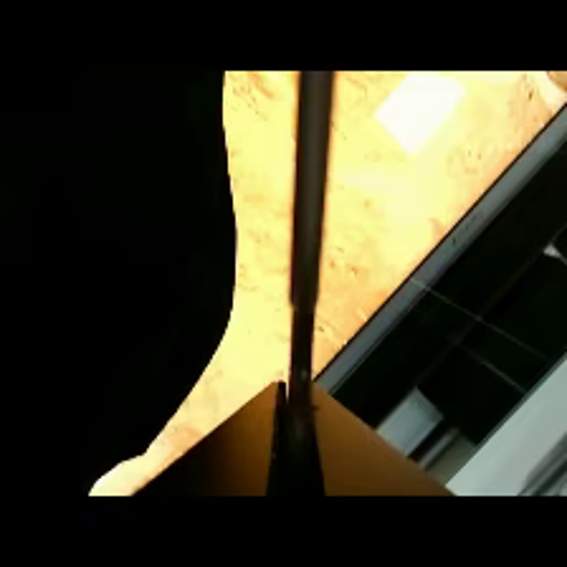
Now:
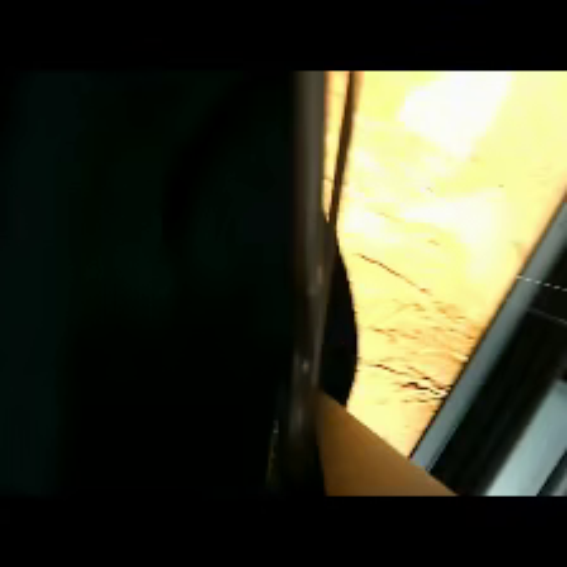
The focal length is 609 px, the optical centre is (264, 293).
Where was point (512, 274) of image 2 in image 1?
[399, 264]
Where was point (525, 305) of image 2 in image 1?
[404, 295]
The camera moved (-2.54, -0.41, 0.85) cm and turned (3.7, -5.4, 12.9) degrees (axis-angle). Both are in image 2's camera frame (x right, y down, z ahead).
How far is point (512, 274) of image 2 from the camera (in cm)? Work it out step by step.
Match in image 1: (399, 264)
Lens distortion: small
Without the rotation = (399, 264) rotated by (-3.7, 5.4, -12.9) degrees = (454, 266)
Shift in x = 454 - 512 = -58 px
Pixels from centre = 454 - 264 = 190 px
Depth = (focal length × move right - pixels from centre × move ahead) / shift = (609 × (-2.54) - 190 × 0.85) / (-58) = (-1546.86 - 161.5) / (-58) = -1708.36 / (-58) = 29.5 cm
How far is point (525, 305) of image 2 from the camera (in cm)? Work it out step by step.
Match in image 1: (404, 295)
Lens distortion: small
Without the rotation = (404, 295) rotated by (-3.7, 5.4, -12.9) degrees = (467, 296)
Shift in x = 467 - 525 = -58 px
Pixels from centre = 467 - 264 = 203 px
Depth = (focal length × move right - pixels from centre × move ahead) / shift = (609 × (-2.54) - 203 × 0.85) / (-58) = (-1546.86 - 172.55) / (-58) = -1719.41 / (-58) = 29.6 cm
